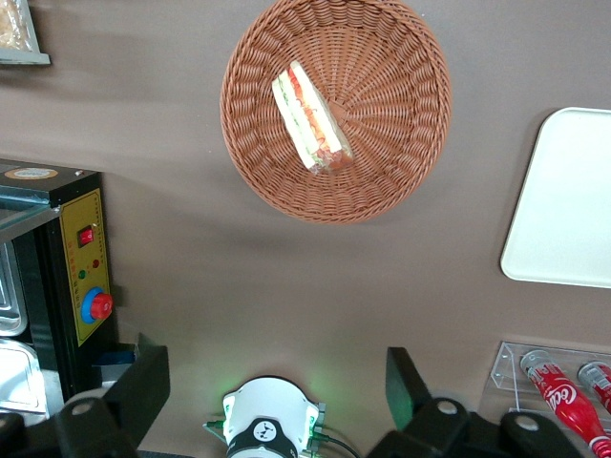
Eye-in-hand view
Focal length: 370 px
Sideways, where's the basket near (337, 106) compared to the fingertips? Answer in a sentence.
Seen from the wrist camera, the basket is offset from the fingertips by 0.054 meters right.
Quick one: fingertip distance to the sandwich? Answer in a sentence.
Distance from the claw tips to the sandwich is estimated at 0.327 meters.
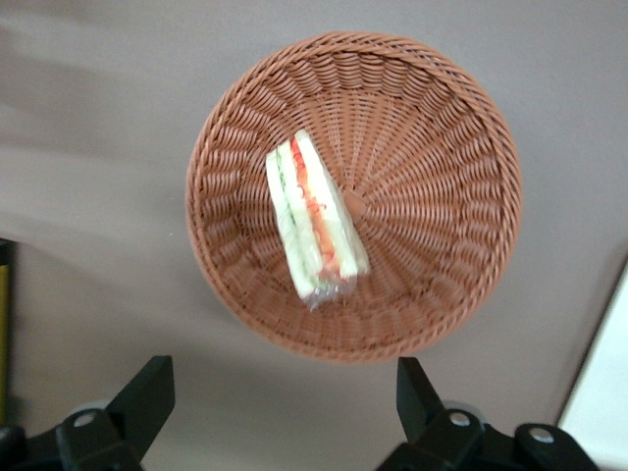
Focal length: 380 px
Sideways, where's the basket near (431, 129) compared to the fingertips? Answer in a sentence.
Seen from the wrist camera, the basket is offset from the fingertips by 0.120 meters right.
Quick one: fingertip distance to the sandwich? Answer in a sentence.
Distance from the claw tips to the sandwich is estimated at 0.143 meters.
